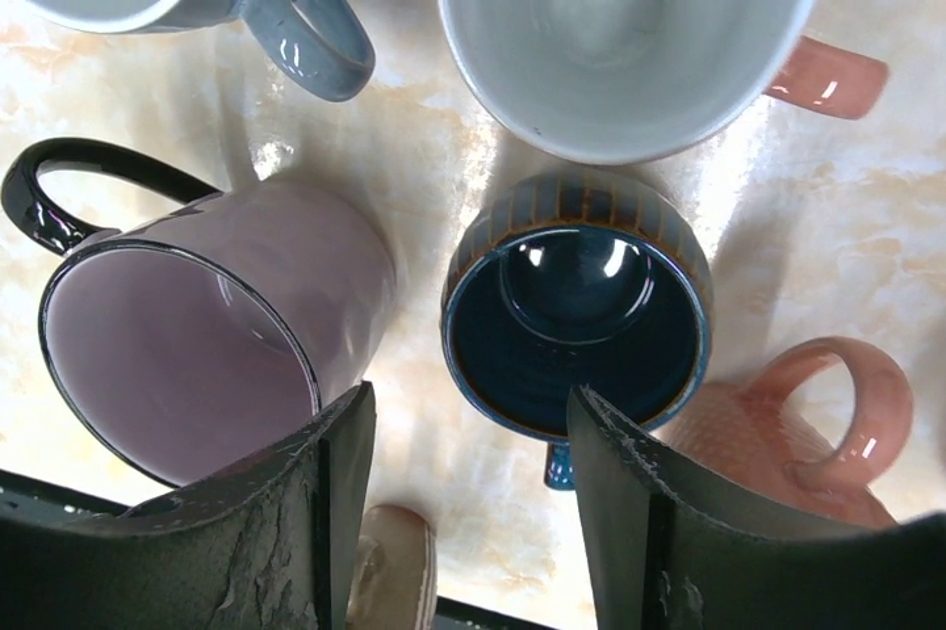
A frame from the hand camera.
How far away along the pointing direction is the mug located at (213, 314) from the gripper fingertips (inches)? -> 2.6 inches
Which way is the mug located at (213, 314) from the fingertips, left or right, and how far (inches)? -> left by 4.1 inches
